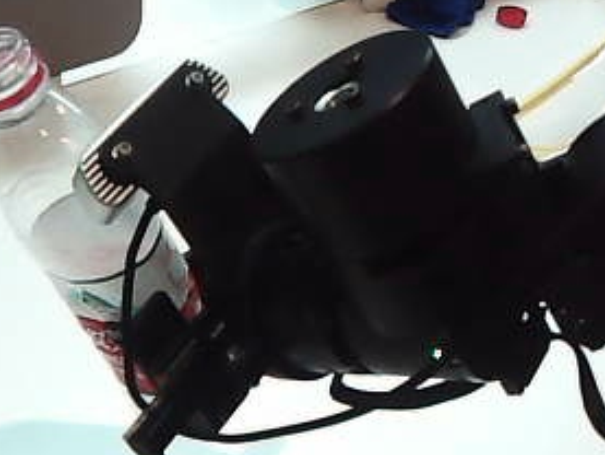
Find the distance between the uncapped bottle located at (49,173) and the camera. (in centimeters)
39.1 centimeters
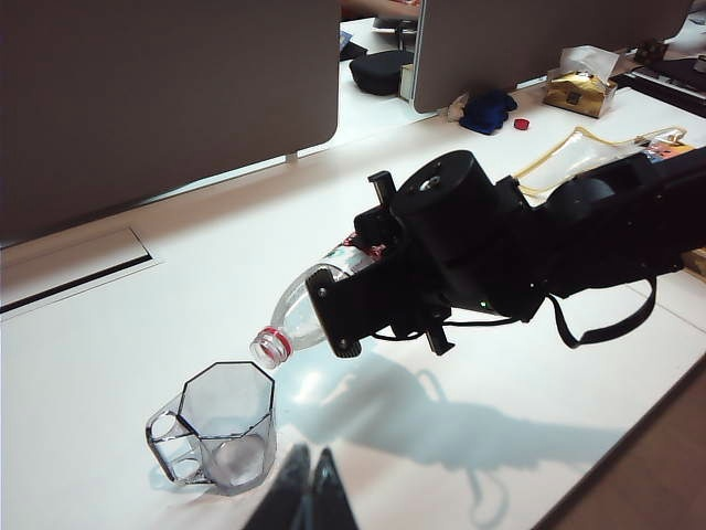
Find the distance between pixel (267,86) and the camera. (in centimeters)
80.7 centimeters
